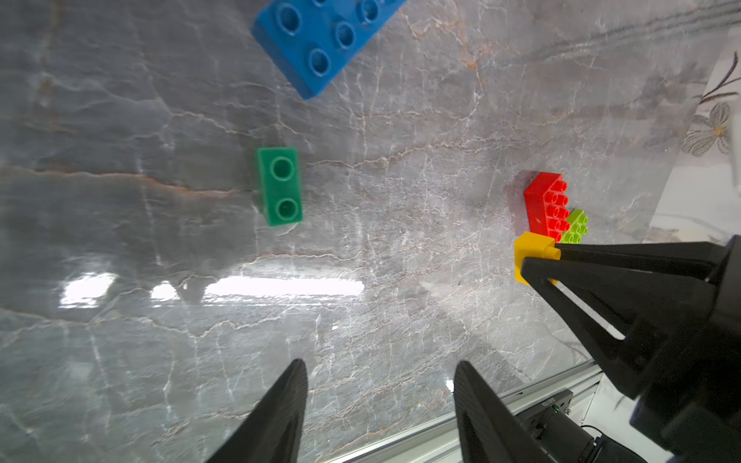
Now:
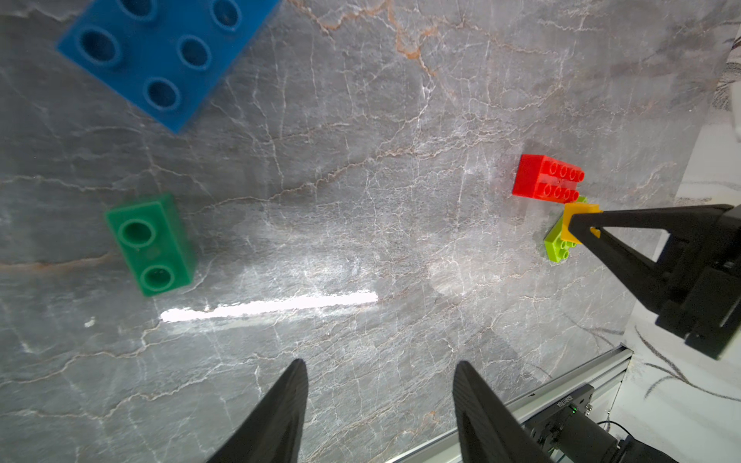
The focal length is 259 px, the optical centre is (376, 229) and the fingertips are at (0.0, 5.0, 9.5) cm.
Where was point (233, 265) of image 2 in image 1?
[318, 218]
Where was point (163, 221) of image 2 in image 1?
[295, 165]
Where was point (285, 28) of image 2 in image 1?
[388, 28]
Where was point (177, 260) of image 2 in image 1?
[298, 199]
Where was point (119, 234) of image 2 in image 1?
[270, 167]
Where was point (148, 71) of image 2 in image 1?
[312, 44]
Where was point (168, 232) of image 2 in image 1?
[297, 174]
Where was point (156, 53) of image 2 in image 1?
[317, 32]
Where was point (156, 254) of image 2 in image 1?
[289, 189]
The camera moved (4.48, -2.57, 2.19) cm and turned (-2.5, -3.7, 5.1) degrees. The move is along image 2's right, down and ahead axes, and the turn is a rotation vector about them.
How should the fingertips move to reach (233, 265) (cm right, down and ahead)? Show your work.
Same point in image 1: (318, 218)
Lens distortion: small
With the camera's turn undone = (318, 218) rotated by (2.5, 3.7, -5.1) degrees = (334, 211)
Shift in x = 334 - 233 = 101 px
Pixels from centre = 334 - 376 = -42 px
Depth = (focal length * move right - pixels from centre * move ahead) / shift = (259 * 4.48 - (-42) * 2.19) / 101 = (1160.32 - (-91.98)) / 101 = 1252.3 / 101 = 12.4 cm
Right of the camera = (x - centre x) * depth / focal length = (233 - 376) * 12.4 / 259 = -6.8 cm
Down from the camera = (y - centre y) * depth / focal length = (265 - 229) * 12.4 / 259 = 1.7 cm
Offset = (right, down, depth) - fingertips = (-6.8, 1.7, 12.4) - (0.0, 5.0, 9.5) = (-6.8, -3.3, 2.9) cm
Would closing now pinch that exact spot? no
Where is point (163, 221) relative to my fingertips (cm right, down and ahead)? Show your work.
Same point in image 1: (295, 165)
Lens distortion: small
With the camera's turn undone = (295, 165) rotated by (2.5, 3.7, -5.1) degrees = (306, 161)
Shift in x = 306 - 163 = 143 px
Pixels from centre = 306 - 376 = -70 px
Depth = (focal length * move right - pixels from centre * move ahead) / shift = (259 * 4.48 - (-70) * 2.19) / 143 = (1160.32 - (-153.3)) / 143 = 1313.62 / 143 = 9.2 cm
Right of the camera = (x - centre x) * depth / focal length = (163 - 376) * 9.2 / 259 = -7.6 cm
Down from the camera = (y - centre y) * depth / focal length = (221 - 229) * 9.2 / 259 = -0.3 cm
Offset = (right, down, depth) - fingertips = (-7.6, -0.3, 9.2) - (0.0, 5.0, 9.5) = (-7.6, -5.3, -0.3) cm
Would closing now pinch that exact spot? no
